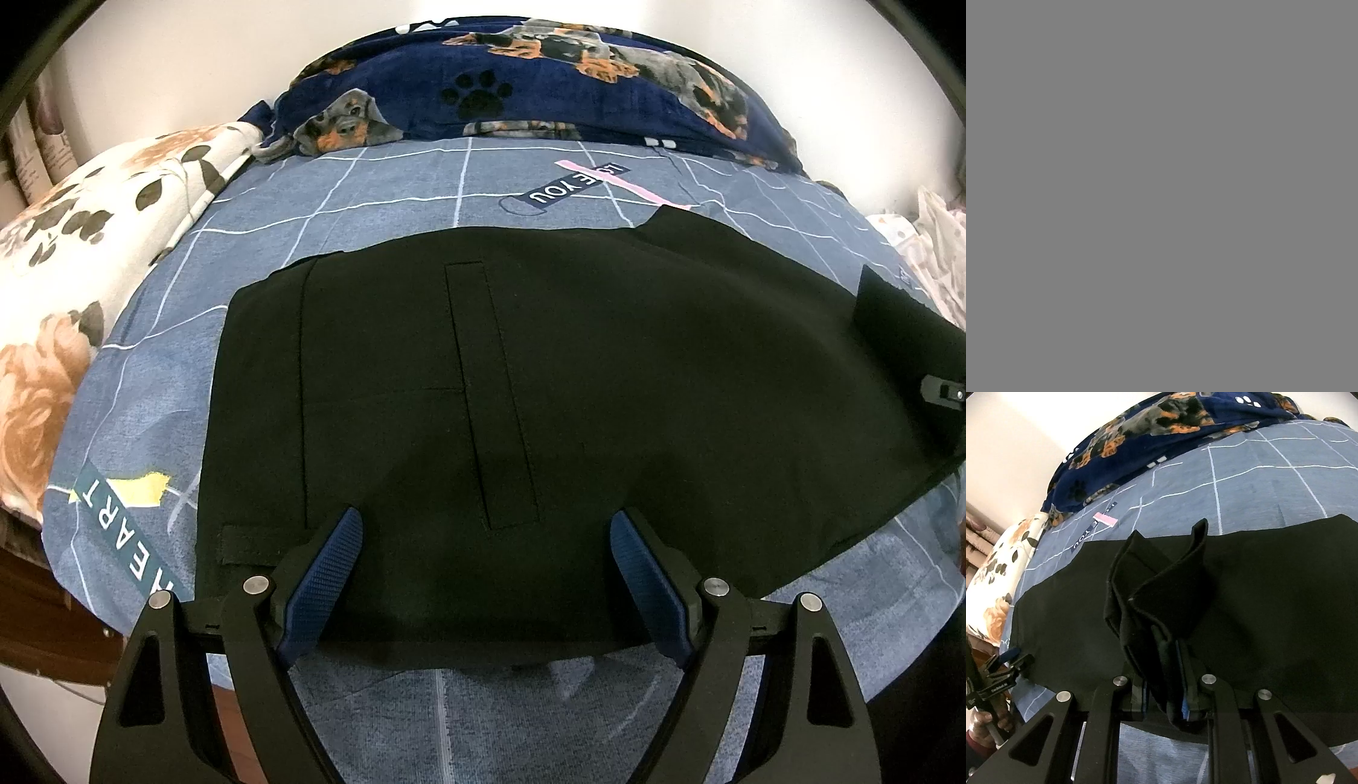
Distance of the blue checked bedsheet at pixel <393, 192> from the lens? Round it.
Approximately 27 cm.
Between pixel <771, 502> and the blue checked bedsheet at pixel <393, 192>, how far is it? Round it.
Approximately 33 cm.
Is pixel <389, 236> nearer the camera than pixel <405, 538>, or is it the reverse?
Pixel <405, 538>.
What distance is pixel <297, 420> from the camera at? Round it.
Approximately 13 cm.
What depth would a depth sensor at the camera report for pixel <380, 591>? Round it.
Approximately 10 cm.
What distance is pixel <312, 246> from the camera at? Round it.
Approximately 23 cm.
